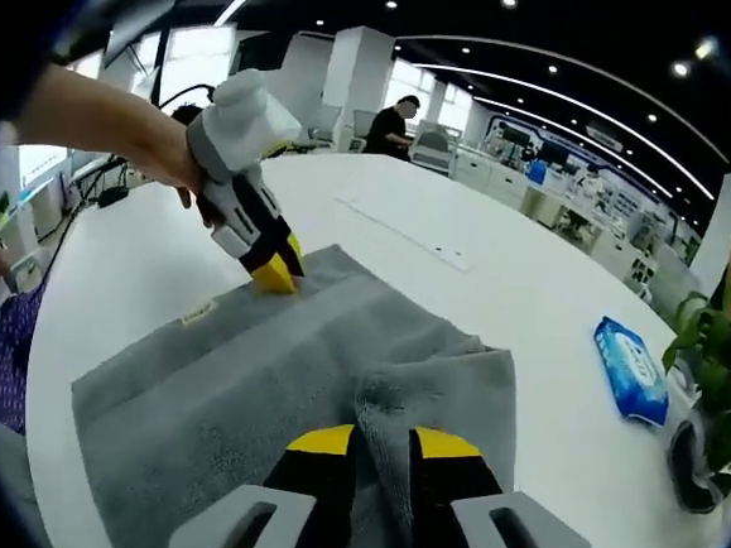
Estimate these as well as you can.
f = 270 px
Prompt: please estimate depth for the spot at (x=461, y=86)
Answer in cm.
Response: 488.6 cm.

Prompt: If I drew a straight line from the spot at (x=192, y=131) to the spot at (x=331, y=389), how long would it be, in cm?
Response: 21.9 cm.

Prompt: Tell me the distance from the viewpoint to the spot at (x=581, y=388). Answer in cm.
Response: 20.0 cm.

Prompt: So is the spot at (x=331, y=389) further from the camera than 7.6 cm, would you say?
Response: Yes.

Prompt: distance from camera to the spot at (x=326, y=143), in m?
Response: 2.598 m.

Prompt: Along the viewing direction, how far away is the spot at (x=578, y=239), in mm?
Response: 3289 mm.

